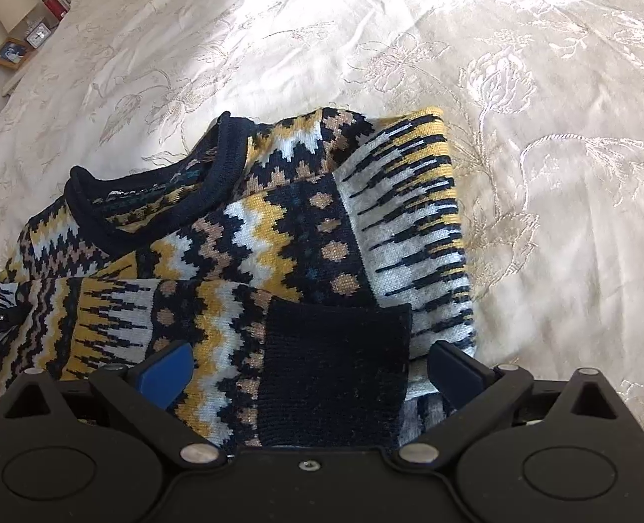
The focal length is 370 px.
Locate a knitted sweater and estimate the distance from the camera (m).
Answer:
(287, 232), 0.203 m

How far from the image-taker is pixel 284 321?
17.7 centimetres

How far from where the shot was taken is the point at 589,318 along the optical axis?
13.8cm

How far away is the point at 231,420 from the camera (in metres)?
0.165

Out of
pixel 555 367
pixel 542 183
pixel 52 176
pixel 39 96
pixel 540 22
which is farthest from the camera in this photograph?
pixel 39 96

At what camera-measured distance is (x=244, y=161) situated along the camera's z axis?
0.782 ft

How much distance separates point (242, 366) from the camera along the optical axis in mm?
174

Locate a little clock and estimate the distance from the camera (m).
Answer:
[40, 37], 1.046 m

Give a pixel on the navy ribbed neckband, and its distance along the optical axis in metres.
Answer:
(148,202), 0.259 metres

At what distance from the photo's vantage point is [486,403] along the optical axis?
0.071m

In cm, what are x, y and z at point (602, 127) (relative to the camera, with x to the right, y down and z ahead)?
(16.8, -8.0, 16.2)

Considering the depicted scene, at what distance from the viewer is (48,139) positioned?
1.251ft

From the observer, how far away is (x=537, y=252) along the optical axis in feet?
0.518

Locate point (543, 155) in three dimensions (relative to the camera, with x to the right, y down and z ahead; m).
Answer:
(0.123, -0.058, 0.172)

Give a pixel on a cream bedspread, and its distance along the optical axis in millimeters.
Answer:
(556, 132), 173 millimeters

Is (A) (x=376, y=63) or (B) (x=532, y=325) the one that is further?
(A) (x=376, y=63)

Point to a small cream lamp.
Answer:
[11,6]

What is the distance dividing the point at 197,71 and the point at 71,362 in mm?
281

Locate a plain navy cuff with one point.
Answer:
[332, 371]

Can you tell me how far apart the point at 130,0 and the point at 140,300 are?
2.519 ft

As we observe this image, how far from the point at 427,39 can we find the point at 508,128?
107 millimetres

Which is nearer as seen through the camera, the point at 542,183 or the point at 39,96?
the point at 542,183

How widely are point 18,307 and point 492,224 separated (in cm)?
38.9
